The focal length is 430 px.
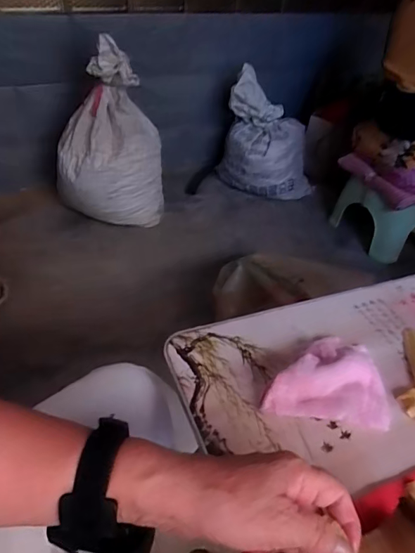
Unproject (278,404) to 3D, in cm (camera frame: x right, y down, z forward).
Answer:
(6.8, 12.3, 41.7)

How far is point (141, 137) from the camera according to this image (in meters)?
1.377

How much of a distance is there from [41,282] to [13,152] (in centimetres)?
54.6

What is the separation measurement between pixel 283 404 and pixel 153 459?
0.610ft

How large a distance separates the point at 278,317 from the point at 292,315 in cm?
1.9

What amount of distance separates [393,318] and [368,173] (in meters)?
0.981

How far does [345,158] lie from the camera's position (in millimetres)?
1453

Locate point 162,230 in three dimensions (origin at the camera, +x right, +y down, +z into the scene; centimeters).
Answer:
(-15.8, -16.1, 150.4)

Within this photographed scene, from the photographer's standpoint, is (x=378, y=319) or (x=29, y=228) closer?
(x=378, y=319)

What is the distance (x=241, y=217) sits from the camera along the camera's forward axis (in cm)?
159.5

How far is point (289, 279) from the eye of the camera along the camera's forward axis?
102.0cm

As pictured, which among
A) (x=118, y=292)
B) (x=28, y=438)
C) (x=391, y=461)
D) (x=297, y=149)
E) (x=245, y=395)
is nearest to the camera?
(x=28, y=438)

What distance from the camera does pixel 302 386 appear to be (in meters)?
0.419

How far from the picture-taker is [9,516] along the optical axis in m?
0.266

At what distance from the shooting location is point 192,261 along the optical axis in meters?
1.399

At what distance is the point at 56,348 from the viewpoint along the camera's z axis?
108.2 centimetres

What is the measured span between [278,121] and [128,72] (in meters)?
0.667

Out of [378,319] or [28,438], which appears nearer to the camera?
[28,438]

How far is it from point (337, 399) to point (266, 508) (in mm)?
189

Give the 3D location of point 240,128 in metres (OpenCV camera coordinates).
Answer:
(0.131, -0.582, 1.693)

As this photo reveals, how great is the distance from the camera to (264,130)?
5.581ft

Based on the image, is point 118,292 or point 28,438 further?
point 118,292

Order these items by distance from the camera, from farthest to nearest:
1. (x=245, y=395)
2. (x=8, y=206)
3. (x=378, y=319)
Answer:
(x=8, y=206) → (x=378, y=319) → (x=245, y=395)
